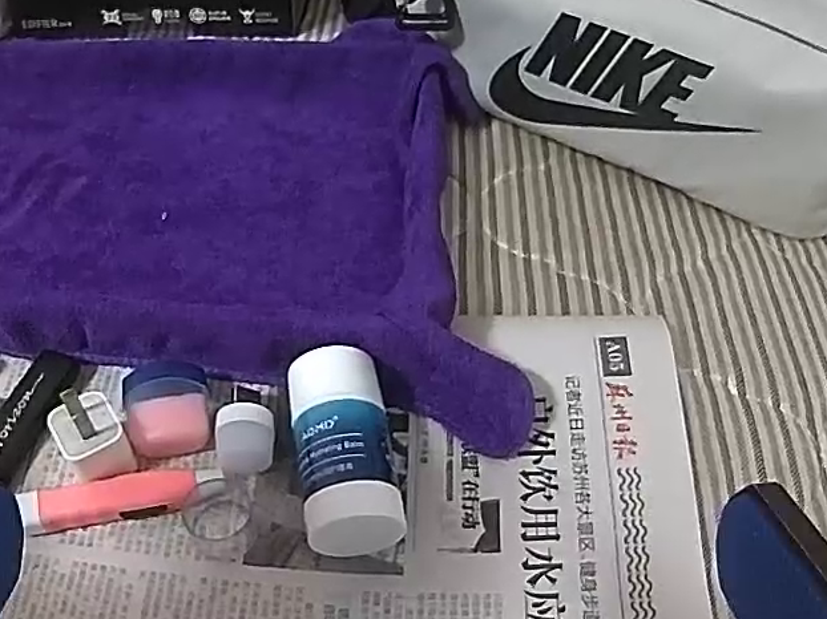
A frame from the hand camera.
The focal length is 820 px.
width of the blue-labelled bottle:
0.035 m
the blue-labelled bottle span:
0.081 m
the blue-labelled bottle camera depth:
0.282 m
